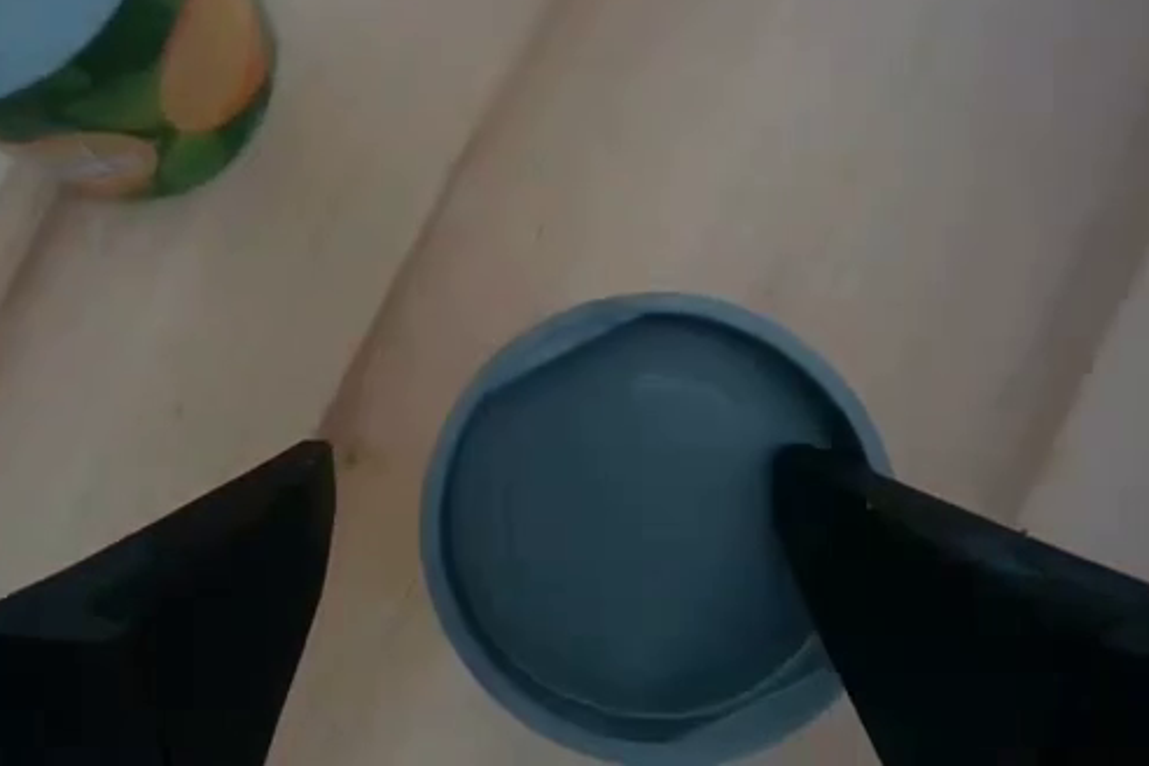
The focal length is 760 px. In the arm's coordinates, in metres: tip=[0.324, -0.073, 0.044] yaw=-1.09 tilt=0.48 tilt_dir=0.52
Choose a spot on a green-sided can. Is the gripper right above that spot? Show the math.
Green-sided can: at (52, 31)
Going straight down, the gripper lands at: (565, 485)
Gap right in the picture ~ -0.077 m
Gap up in the picture ~ 0.068 m
Picture right, in the arm's axes = (cos(yaw), sin(yaw)) = (cos(-1.09), sin(-1.09)) = (0.462, -0.887)
Picture up, in the arm's axes = (-sin(yaw), cos(yaw)) = (0.887, 0.462)
Move = gap right * picture right + gap up * picture up = -0.077 * (0.462, -0.887) + 0.068 * (0.887, 0.462) = (0.025, 0.100) m
Goal = tip + move = (0.324, -0.073) + (0.025, 0.100) = (0.349, 0.027) m
Distance to move = sqrt(0.025**2 + 0.100**2) = 0.103 m
Lined up (within 0.02 m)? 0.103 >= 0.02, so no
